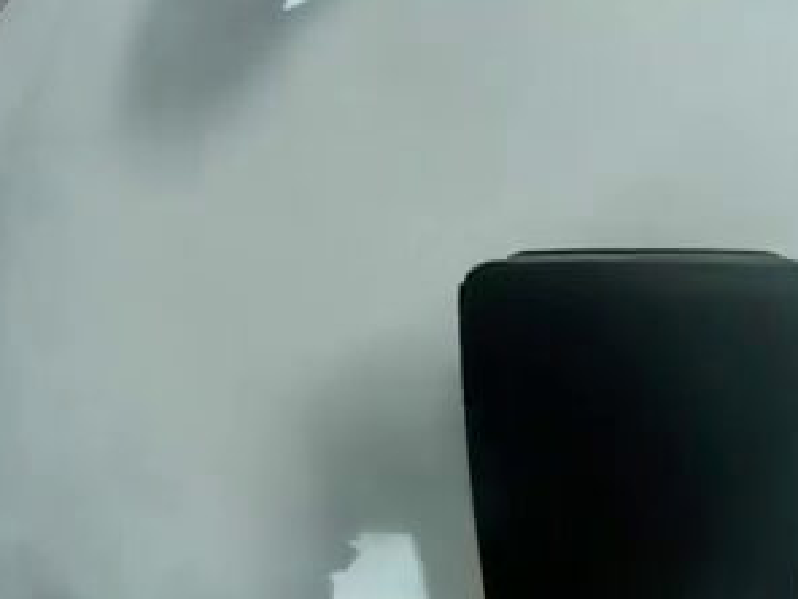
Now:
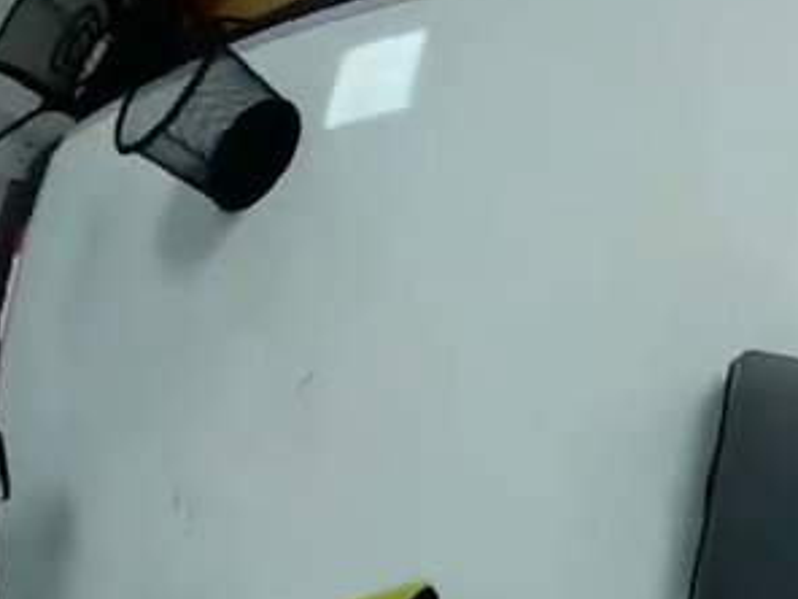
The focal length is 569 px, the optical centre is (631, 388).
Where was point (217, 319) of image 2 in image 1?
[335, 217]
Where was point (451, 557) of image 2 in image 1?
out of view
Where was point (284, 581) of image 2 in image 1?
out of view
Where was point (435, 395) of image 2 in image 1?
out of view
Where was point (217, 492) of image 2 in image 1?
out of view
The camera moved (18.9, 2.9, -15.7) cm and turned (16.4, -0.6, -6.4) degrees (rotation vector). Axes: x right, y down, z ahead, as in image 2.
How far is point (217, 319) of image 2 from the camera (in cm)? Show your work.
In image 1: (335, 217)
Lens distortion: too large to triangulate
Estimated depth ≈ 27.3 cm
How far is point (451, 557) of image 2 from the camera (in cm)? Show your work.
In image 1: out of view, so can't triangulate
Estimated depth ≈ 23.7 cm
